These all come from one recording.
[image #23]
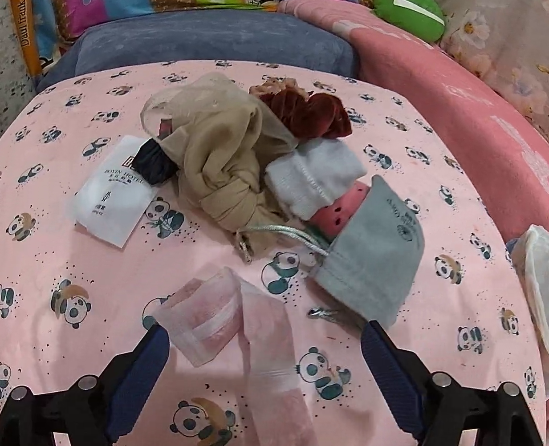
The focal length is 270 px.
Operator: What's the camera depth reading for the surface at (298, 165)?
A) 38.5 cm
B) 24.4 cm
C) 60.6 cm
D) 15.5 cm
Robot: D
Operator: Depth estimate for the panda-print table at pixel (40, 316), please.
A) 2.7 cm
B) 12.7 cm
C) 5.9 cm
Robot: B
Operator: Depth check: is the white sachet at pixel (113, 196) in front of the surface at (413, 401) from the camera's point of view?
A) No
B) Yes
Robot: A
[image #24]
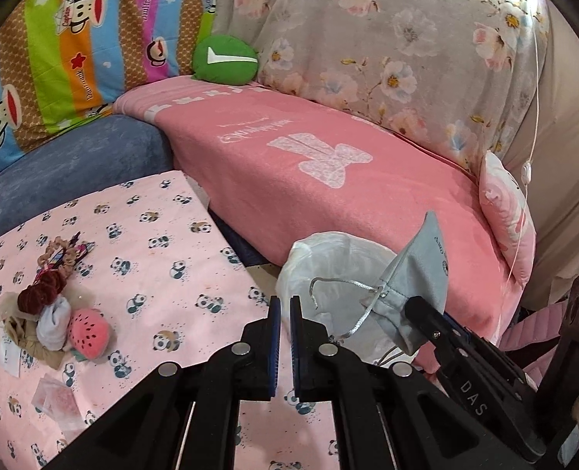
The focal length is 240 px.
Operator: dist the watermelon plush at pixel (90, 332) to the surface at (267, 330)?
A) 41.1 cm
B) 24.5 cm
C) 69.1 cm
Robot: B
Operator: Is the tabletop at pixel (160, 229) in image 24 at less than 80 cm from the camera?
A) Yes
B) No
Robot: A
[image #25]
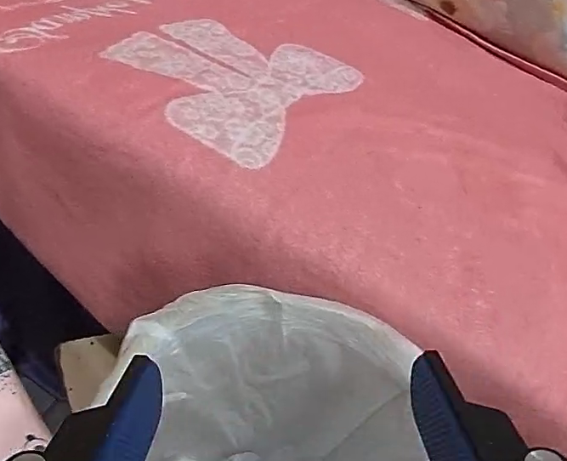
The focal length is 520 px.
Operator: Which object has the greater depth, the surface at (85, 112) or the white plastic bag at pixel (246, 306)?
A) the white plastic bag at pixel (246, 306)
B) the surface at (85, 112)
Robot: B
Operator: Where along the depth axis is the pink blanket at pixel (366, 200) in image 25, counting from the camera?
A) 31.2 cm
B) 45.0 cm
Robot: B
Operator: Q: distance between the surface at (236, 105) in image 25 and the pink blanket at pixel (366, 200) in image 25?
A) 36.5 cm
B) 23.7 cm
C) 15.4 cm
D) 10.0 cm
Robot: C
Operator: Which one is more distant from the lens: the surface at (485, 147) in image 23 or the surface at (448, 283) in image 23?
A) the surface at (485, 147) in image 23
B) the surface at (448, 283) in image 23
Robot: A
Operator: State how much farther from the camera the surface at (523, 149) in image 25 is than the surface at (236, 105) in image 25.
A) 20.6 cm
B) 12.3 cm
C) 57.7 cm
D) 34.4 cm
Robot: B
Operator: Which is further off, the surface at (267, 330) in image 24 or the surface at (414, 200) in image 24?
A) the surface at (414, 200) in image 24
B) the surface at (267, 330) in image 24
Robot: A
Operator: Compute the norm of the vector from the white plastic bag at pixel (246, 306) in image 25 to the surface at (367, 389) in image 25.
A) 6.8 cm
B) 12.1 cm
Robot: B
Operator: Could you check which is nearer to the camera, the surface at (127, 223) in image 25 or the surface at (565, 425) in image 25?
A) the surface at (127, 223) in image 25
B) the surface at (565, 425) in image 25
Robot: B
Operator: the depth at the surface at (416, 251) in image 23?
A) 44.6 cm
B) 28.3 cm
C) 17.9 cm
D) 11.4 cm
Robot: C
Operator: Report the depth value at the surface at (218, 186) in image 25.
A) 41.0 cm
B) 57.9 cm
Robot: A
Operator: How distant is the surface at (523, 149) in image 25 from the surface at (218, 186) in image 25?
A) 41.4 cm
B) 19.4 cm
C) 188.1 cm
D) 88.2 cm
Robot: A
